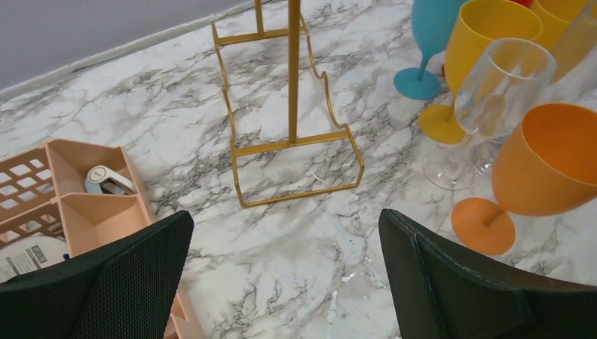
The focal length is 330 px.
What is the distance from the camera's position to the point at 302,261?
0.37 meters

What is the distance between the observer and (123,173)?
43.3 cm

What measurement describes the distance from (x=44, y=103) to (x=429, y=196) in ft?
1.96

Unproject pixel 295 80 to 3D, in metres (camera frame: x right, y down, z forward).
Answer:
(-0.003, -0.087, 0.321)

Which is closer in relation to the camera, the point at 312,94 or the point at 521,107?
the point at 521,107

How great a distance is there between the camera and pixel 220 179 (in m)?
0.43

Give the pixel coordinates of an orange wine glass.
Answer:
(558, 164)

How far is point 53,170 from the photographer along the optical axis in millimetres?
339

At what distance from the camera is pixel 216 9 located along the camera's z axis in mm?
661

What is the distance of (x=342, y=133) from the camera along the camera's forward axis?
0.42 meters

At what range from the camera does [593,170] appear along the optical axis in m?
0.27

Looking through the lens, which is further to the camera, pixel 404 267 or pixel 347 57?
pixel 347 57

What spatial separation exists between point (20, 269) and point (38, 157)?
12.2 centimetres

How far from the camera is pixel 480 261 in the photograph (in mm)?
84

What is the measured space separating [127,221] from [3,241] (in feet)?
0.36

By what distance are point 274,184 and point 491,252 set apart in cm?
27.2

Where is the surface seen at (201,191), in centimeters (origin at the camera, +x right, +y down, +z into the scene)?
(-12.6, 2.8, 42.5)

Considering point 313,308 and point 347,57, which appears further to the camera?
point 347,57
